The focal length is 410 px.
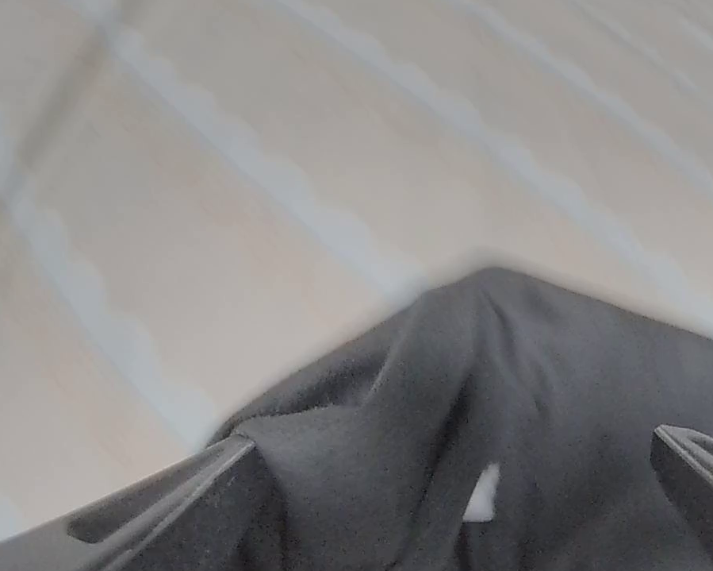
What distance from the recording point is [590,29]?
0.19 metres

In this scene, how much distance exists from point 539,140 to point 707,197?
0.329 feet

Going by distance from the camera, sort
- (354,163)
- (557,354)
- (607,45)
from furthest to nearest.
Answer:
(607,45), (354,163), (557,354)

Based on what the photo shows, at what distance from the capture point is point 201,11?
181mm

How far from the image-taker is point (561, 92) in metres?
0.17

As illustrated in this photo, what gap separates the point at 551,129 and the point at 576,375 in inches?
4.53

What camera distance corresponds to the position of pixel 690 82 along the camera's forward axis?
18.7 centimetres

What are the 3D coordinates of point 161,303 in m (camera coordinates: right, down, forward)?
(-0.065, 0.007, 0.137)

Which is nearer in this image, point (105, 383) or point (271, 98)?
point (105, 383)

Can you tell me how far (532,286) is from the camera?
139 mm

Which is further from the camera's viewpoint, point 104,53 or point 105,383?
point 104,53

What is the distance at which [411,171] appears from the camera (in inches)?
6.13

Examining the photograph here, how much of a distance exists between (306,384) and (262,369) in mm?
15

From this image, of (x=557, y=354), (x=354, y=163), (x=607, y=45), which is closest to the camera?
(x=557, y=354)

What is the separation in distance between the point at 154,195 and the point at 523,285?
0.14 metres

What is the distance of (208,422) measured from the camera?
0.13 metres

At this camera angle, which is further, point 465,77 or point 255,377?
point 465,77

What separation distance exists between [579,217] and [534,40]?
0.11m

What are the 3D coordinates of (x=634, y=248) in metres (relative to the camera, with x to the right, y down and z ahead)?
(0.117, -0.014, 0.148)

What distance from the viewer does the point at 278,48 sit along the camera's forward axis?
17.5 cm

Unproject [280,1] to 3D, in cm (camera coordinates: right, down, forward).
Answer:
(-4.6, -14.3, 18.6)

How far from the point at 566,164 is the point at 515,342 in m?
0.09

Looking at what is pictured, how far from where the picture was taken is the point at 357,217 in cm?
14.9
